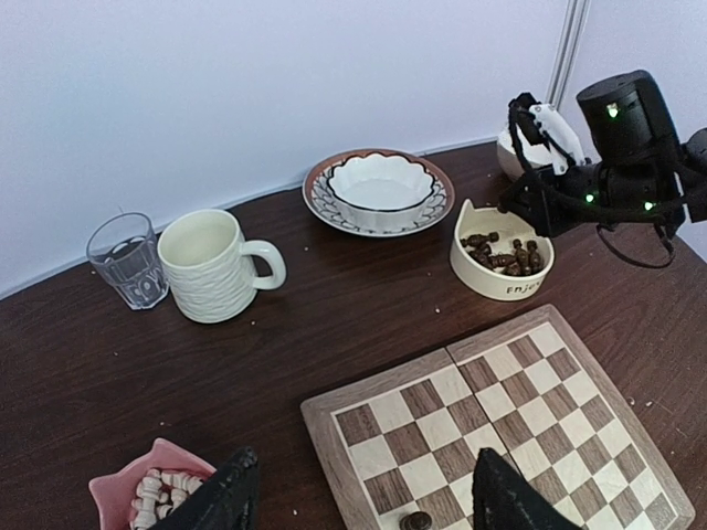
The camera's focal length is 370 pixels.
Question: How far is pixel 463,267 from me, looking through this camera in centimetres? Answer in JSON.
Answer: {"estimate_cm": 41.9}

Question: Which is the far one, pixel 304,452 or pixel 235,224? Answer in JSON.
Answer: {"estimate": "pixel 235,224"}

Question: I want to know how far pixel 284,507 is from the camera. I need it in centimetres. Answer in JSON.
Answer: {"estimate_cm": 26.2}

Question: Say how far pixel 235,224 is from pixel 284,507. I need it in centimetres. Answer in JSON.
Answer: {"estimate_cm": 27.1}

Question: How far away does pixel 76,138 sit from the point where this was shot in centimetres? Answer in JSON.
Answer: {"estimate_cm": 36.0}

